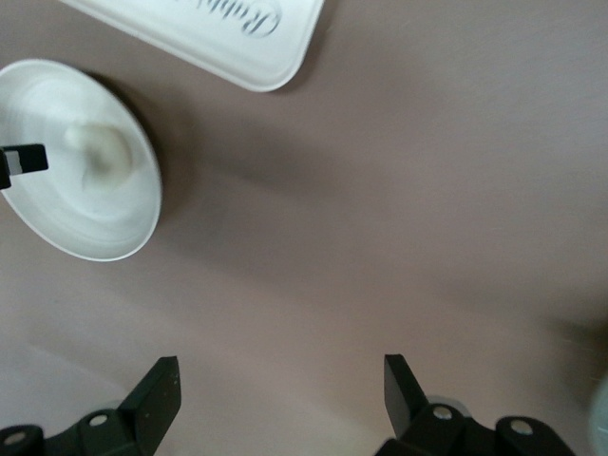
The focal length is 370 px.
Depth estimate for the plate at (55,106), please. Use cm. Number only.
35.6

Find the left/right offset of the plate at (55,106) relative to the tips of the gripper. Use cm. Number only. Positive means right.
-23.2

